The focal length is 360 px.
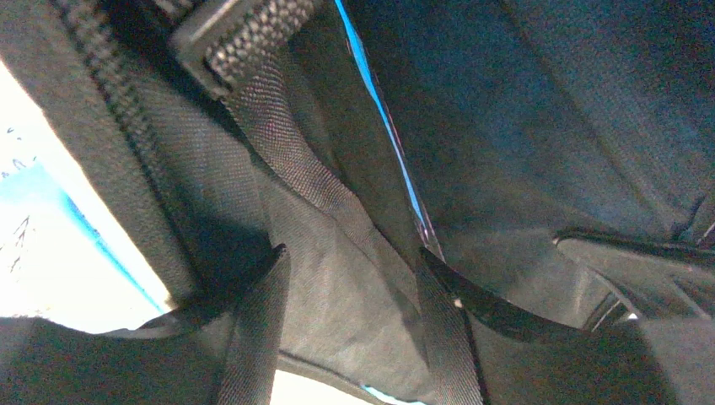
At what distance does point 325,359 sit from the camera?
21.0cm

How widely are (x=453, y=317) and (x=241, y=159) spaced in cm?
8.4

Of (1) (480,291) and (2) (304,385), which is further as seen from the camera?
(2) (304,385)

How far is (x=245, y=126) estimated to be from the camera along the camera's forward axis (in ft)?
0.384

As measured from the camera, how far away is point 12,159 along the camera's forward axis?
0.119 meters

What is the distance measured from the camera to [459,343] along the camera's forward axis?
0.084 metres

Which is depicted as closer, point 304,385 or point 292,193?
point 292,193

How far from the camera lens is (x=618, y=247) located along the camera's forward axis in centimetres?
14.6

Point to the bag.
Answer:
(523, 127)

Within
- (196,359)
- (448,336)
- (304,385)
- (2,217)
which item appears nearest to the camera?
(196,359)

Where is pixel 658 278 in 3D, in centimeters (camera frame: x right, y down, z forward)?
(11.8, 2.8, 14.2)

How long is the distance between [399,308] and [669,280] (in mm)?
138

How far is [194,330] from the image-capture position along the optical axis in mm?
66

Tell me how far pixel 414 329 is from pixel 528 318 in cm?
18.5

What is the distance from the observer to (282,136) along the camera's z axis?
13.4 cm

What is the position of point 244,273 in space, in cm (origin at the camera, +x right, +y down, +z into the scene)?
(-3.5, 2.0, 11.0)

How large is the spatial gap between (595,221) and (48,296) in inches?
8.45

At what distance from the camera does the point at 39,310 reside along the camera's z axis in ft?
0.418
